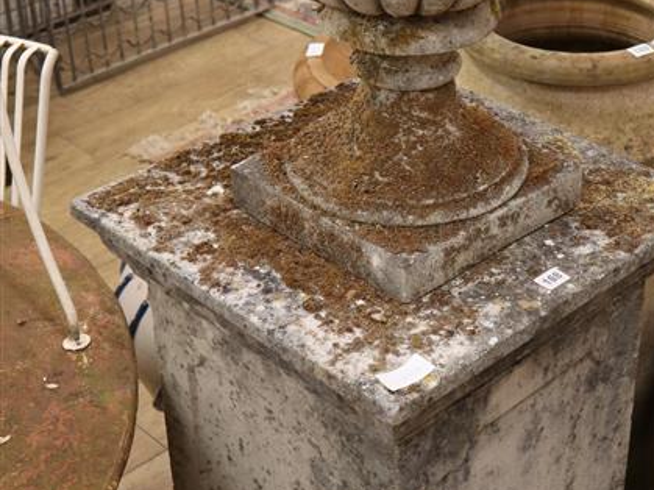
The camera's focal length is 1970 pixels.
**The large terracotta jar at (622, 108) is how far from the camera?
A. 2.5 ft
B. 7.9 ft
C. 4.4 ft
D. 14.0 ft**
B

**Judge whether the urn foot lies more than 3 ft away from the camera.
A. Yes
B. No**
A

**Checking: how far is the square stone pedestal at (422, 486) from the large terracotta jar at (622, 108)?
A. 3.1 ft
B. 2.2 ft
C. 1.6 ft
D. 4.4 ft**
B

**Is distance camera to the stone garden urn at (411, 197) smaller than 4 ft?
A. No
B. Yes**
A

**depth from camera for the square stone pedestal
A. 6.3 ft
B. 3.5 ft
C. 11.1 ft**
A

